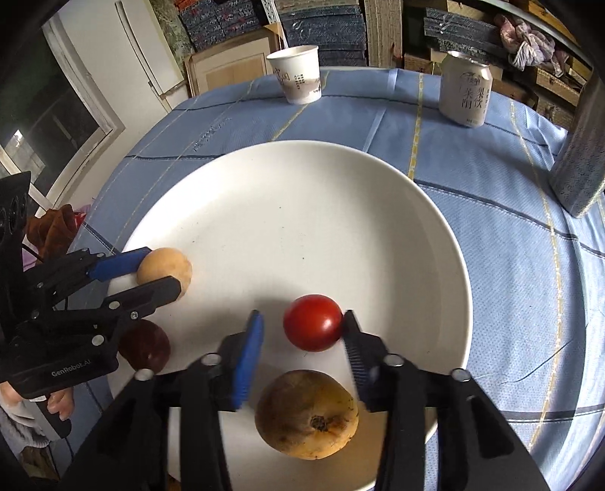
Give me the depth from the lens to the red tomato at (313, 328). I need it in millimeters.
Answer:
104 mm
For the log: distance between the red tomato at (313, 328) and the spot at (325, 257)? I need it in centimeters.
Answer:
5.9 cm
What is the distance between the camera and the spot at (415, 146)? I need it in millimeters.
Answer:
197 mm
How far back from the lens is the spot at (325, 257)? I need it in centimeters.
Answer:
15.3 cm
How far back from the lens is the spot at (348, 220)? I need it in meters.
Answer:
0.160 m
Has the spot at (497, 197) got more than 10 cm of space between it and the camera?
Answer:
yep
